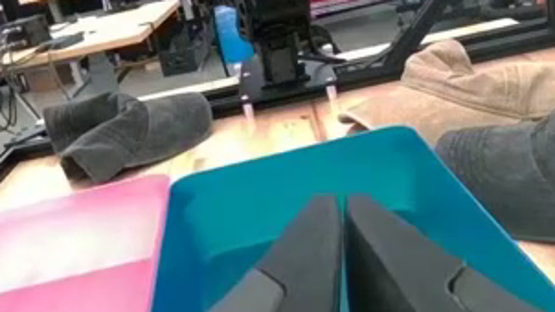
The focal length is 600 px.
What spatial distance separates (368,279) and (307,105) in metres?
0.65

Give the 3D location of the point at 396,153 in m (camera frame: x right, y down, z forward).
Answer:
(0.088, -0.003, 0.443)

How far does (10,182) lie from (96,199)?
308 mm

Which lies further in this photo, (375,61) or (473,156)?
(375,61)

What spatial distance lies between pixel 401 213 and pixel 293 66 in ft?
1.13

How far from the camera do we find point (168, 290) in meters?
0.36

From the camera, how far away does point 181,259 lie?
16.04 inches

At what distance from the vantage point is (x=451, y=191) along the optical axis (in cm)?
36.7

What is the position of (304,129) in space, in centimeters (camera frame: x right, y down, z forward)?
(3.0, -3.1, 67.1)

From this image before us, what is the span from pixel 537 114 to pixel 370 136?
0.802 ft

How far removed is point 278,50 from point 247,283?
679 millimetres

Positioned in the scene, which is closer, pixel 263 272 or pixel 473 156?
pixel 263 272

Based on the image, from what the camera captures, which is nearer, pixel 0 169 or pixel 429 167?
pixel 429 167

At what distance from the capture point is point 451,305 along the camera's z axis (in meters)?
0.07

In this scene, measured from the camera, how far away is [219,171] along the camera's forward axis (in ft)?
1.47

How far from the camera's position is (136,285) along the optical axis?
47.7 cm

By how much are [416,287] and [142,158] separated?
0.65 metres

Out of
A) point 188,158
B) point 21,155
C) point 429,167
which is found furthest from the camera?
point 21,155

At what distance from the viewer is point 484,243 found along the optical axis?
323 millimetres

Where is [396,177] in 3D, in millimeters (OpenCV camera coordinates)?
(89, 15, 449)

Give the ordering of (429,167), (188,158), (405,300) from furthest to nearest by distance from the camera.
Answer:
(188,158) > (429,167) > (405,300)

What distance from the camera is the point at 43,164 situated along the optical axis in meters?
0.76

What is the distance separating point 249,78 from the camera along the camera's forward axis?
2.624 feet
